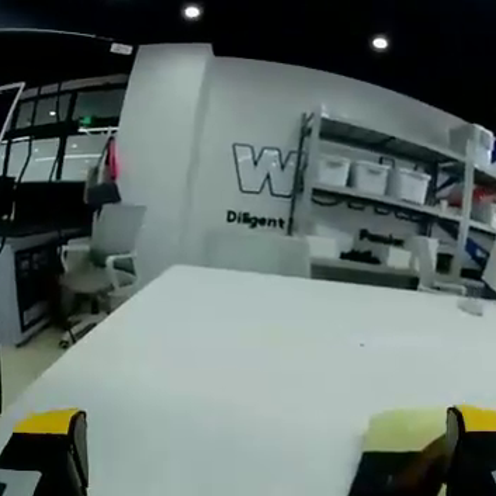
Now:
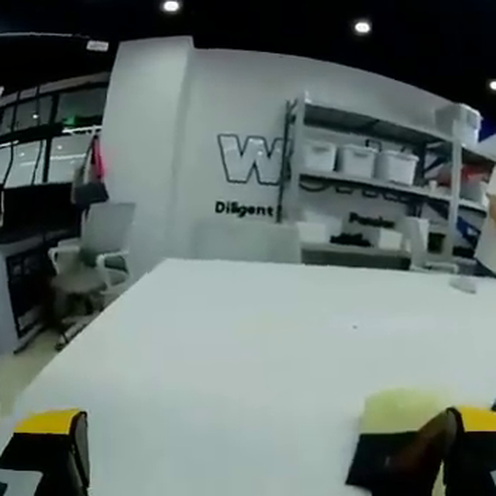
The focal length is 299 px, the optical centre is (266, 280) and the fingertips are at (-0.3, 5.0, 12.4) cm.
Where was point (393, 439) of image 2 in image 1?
[396, 457]
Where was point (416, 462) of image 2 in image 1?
[418, 482]
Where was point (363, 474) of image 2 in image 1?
[364, 490]
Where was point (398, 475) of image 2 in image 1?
[399, 493]
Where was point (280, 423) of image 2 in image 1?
[285, 436]
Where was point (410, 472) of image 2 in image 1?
[412, 490]
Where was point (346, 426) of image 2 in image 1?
[350, 443]
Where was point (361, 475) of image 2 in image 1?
[363, 491]
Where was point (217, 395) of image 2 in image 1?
[222, 404]
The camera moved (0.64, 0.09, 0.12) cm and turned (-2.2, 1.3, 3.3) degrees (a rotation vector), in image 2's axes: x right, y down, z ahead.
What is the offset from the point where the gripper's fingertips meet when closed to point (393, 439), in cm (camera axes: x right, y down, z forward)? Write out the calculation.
Same point in image 1: (396, 457)
Lens distortion: too large to triangulate
Depth ~ 21.4 cm
Right of the camera ~ 10.9 cm
Down from the camera ~ 13.6 cm
Offset = (right, down, depth) - fingertips = (10.9, 13.6, 21.4) - (-0.3, 5.0, 12.4) = (11.2, 8.6, 9.0) cm
Would the fingertips close on that exact spot? no
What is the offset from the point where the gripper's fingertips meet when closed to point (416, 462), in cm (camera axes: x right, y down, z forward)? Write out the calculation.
Same point in image 1: (418, 482)
Lens distortion: too large to triangulate
Depth ~ 18.2 cm
Right of the camera ~ 11.8 cm
Down from the camera ~ 14.4 cm
Offset = (right, down, depth) - fingertips = (11.8, 14.4, 18.2) - (-0.3, 5.0, 12.4) = (12.1, 9.4, 5.8) cm
Would the fingertips close on that exact spot? no
